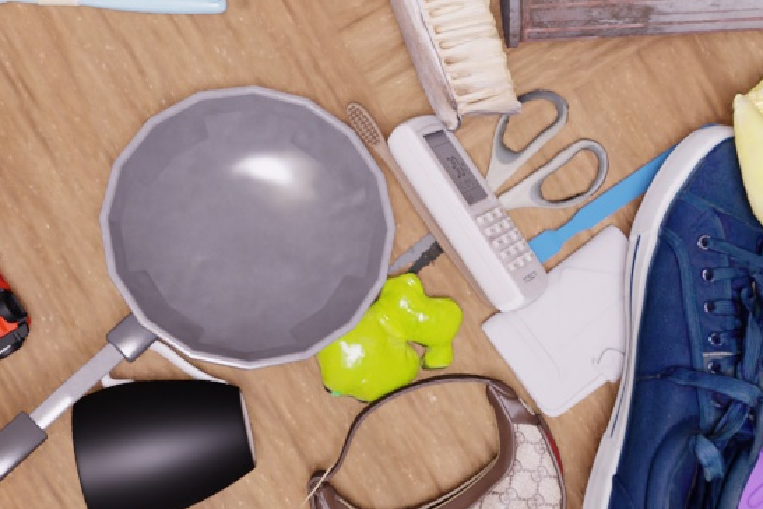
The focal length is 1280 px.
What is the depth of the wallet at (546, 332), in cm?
83.6
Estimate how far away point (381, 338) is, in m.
0.811
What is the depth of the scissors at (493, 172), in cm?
84.0
